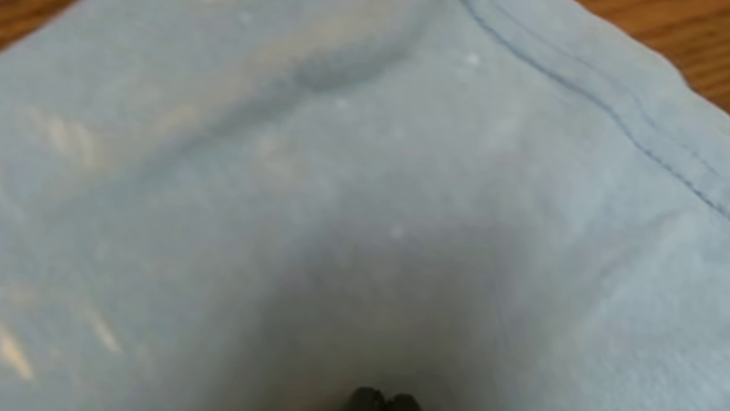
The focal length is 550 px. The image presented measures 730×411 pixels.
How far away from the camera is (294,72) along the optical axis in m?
0.128

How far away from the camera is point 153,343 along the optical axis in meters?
0.106

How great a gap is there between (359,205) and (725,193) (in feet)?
0.249

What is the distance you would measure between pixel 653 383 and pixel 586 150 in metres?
0.049

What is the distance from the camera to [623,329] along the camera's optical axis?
0.331 ft

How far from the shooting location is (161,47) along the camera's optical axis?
13.3 centimetres

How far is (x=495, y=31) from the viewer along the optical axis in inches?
5.03

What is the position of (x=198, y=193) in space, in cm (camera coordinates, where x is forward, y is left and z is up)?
(11.7, 3.5, 0.2)

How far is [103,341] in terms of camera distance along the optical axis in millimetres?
107

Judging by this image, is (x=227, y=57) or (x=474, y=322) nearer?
(x=474, y=322)

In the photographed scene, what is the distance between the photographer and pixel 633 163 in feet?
0.372

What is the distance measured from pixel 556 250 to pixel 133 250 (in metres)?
0.086

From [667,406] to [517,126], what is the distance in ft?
0.206

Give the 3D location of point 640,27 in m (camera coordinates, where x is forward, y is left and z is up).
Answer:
(0.127, -0.065, 0.042)

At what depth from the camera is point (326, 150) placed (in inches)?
4.71

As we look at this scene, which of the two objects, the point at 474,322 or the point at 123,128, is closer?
the point at 474,322

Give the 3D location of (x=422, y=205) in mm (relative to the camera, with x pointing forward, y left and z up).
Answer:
(113, -12, 0)

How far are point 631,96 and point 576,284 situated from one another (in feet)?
0.150

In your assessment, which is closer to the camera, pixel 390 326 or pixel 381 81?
pixel 390 326

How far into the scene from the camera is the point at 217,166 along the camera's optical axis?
0.392ft

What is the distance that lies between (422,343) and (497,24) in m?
0.076
